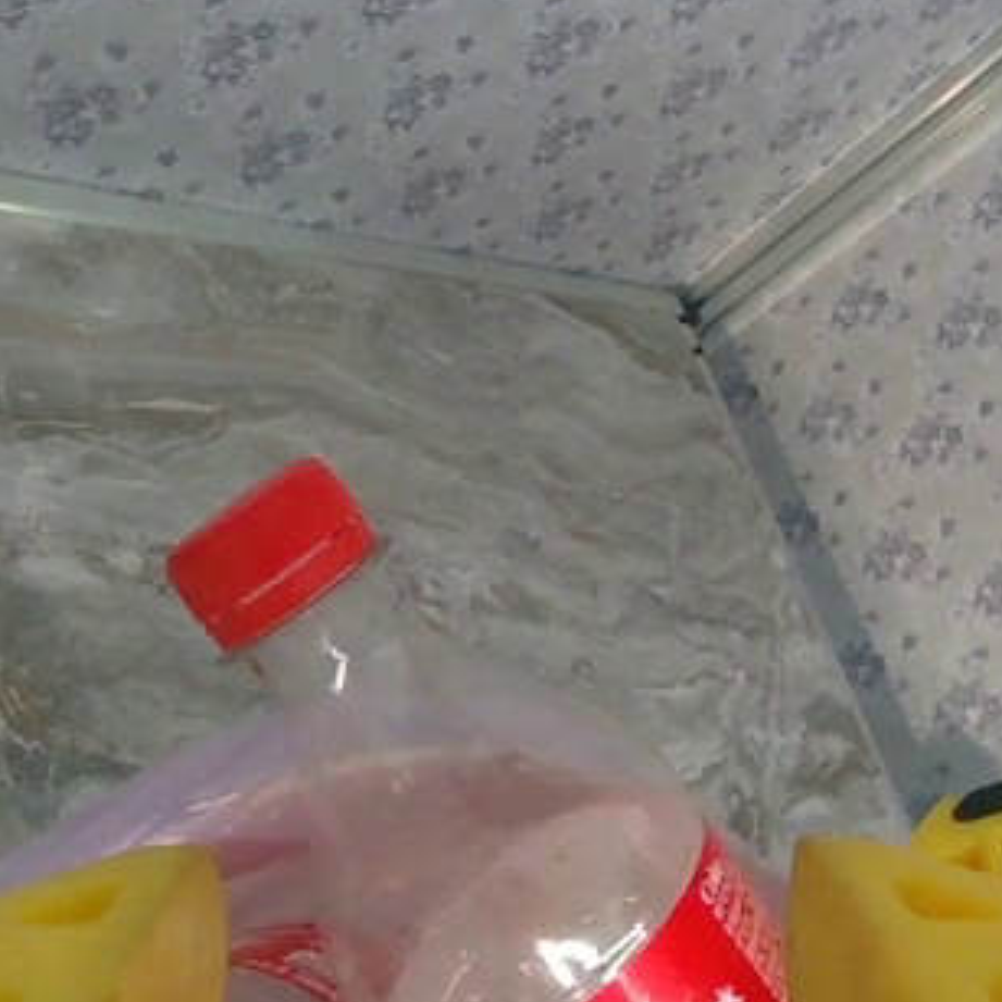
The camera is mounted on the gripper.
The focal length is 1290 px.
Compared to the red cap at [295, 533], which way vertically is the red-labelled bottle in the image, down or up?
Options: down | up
down
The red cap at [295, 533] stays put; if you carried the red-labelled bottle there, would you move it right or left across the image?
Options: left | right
left
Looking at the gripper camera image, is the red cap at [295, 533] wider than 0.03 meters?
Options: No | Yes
No
